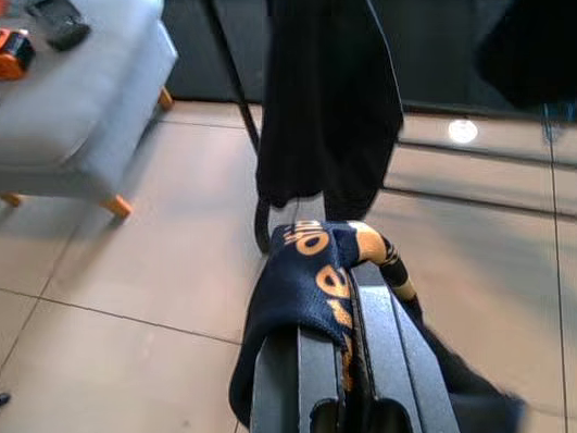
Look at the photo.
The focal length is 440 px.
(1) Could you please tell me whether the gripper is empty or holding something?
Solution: Holding some fabric
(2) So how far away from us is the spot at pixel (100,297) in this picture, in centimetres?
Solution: 99.1 cm from the camera.
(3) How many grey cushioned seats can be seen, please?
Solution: Just one
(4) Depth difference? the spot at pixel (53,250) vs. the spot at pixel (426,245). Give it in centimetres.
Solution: Around 17.8 cm deeper.
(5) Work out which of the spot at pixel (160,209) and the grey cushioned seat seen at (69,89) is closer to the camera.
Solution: Pretty sure it's the grey cushioned seat seen at (69,89).
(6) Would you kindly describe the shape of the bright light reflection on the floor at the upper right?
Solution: It is a roundish, oval spot.
